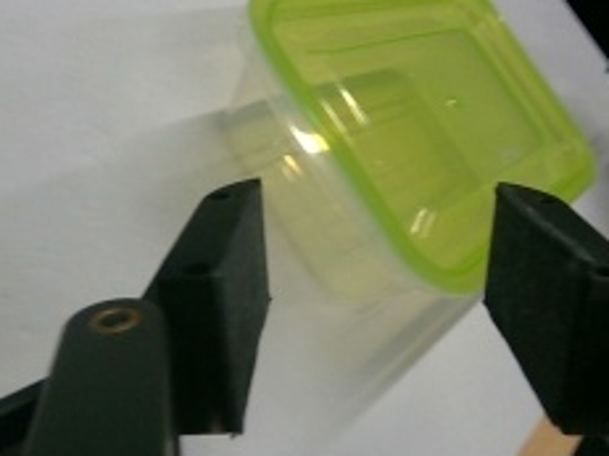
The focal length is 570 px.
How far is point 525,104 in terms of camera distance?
0.24 metres

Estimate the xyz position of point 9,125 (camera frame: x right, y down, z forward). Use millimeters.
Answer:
(-81, -28, 163)

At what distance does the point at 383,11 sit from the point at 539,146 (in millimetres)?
84

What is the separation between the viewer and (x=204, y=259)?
0.260 feet

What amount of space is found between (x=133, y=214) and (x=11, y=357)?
2.04 inches

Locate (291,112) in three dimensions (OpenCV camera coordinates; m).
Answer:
(-0.003, -0.032, 0.161)

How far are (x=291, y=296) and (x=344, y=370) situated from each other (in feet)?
0.10

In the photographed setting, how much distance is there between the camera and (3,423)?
0.216 ft

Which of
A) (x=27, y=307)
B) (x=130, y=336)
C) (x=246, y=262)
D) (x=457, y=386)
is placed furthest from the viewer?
(x=457, y=386)

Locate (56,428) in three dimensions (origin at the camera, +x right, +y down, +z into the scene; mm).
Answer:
(-24, 20, 57)

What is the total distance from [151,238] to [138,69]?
6.3 cm

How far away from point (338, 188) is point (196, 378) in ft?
0.29

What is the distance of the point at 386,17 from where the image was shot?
0.21m

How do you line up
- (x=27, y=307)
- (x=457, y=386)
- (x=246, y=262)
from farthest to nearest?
(x=457, y=386) → (x=27, y=307) → (x=246, y=262)

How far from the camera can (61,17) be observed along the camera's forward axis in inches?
7.46

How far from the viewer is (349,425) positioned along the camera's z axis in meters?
0.18

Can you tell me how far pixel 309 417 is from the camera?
0.558 feet

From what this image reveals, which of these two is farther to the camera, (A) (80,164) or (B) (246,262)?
(A) (80,164)

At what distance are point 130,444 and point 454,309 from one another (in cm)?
19.1

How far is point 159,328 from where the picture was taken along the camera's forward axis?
72mm

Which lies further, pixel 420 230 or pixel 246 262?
pixel 420 230

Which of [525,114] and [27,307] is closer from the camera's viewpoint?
[27,307]

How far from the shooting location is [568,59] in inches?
16.85
